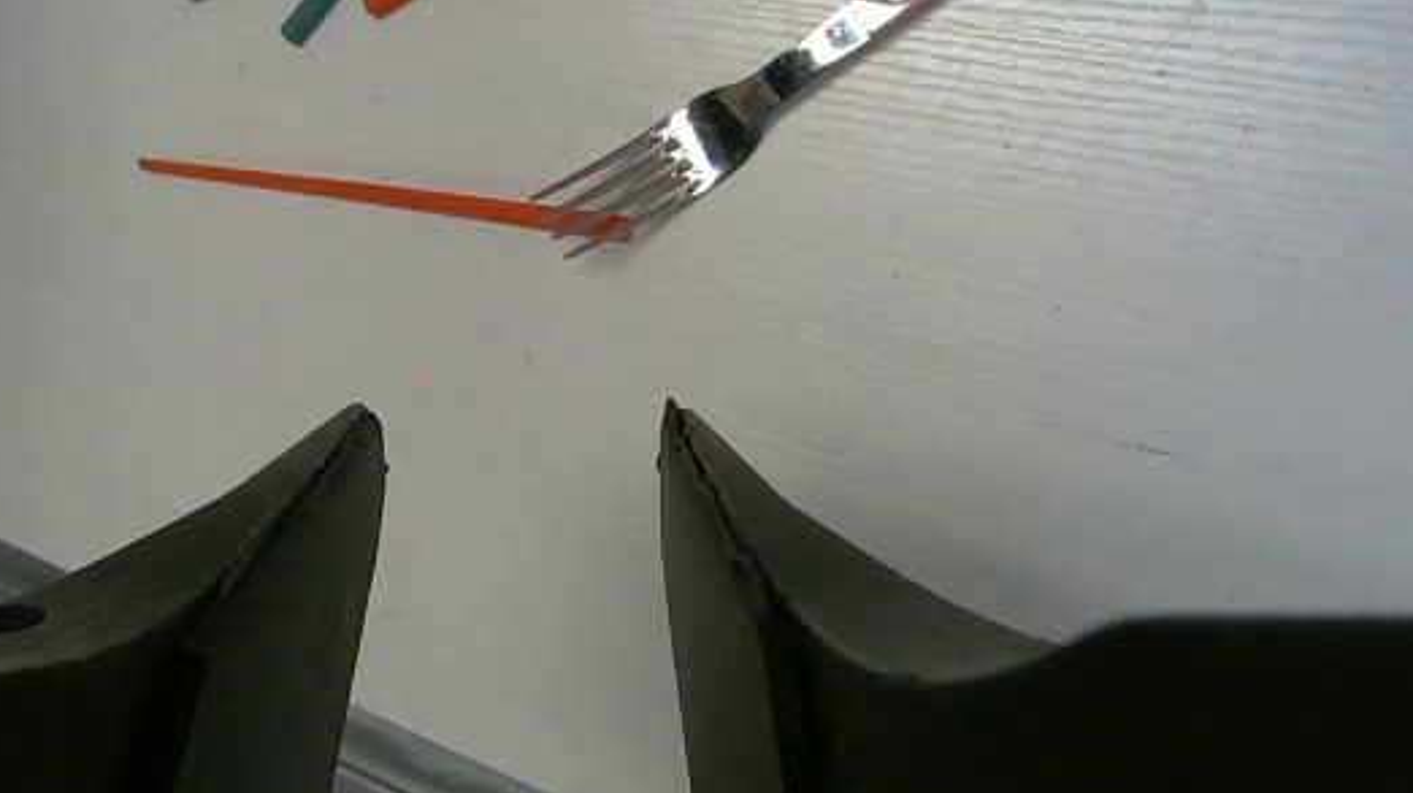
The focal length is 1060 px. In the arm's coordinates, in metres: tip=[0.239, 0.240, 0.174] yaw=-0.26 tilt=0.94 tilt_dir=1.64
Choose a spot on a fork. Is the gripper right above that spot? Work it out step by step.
Fork: pixel (675, 163)
Going straight down, the gripper lands at: (777, 366)
Offset right in the picture ≈ -0.030 m
Offset up in the picture ≈ 0.057 m
Picture right, in the arm's axes = (cos(yaw), sin(yaw)) = (cos(-0.26), sin(-0.26)) = (0.966, -0.257)
Picture up, in the arm's axes = (-sin(yaw), cos(yaw)) = (0.257, 0.966)
Move = offset right · picture right + offset up · picture up = -0.030 · (0.966, -0.257) + 0.057 · (0.257, 0.966) = (-0.014, 0.063) m
Target = tip + move = (0.239, 0.240) + (-0.014, 0.063) = (0.225, 0.303) m
Length of the move = √((-0.014)² + 0.063²) = 0.065 m
Lined up (within 0.02 m)? 0.065 ≥ 0.02, so no
